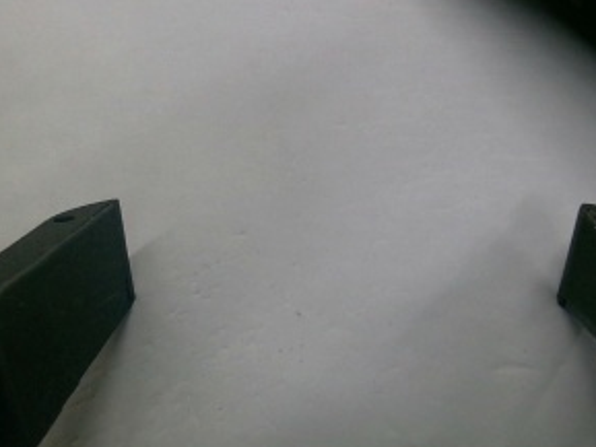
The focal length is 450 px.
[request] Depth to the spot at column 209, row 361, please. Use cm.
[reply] 9.2
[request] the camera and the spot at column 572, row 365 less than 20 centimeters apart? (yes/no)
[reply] yes
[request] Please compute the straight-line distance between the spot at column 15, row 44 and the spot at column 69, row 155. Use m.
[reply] 0.043
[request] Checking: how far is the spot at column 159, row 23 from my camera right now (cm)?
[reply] 13.1
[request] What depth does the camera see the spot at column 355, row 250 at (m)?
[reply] 0.101
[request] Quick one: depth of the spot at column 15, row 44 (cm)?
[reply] 12.9
